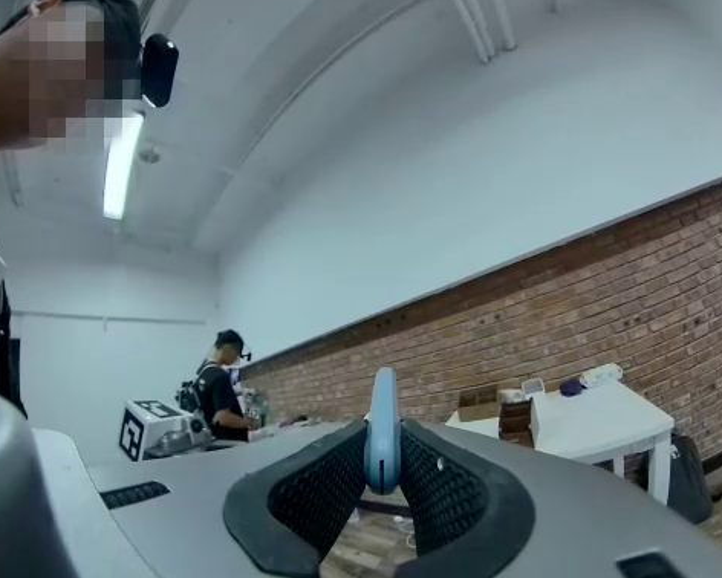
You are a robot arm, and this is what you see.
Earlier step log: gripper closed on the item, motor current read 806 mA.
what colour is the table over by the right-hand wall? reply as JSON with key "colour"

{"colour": "white"}

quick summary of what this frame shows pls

A wrist or hand-held camera view of black textured gripper fingers around a light blue object, with a person in a dark cap, a white table and a brick wall in the background.

What's the 3D distance the spot @ 383,438 to point 195,254 in feet? Just the number.

12.4

Give the depth of point 410,94 relative to the camera. Report lengths in feet. Just the number.

4.5

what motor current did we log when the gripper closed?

806 mA

Which one is less deep in the scene, point 321,332 or the spot @ 383,438?

spot @ 383,438

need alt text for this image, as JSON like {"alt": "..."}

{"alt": "Gripper with black textured fingers holding a light blue object in a room with a half-brick wall and a person working in the background"}

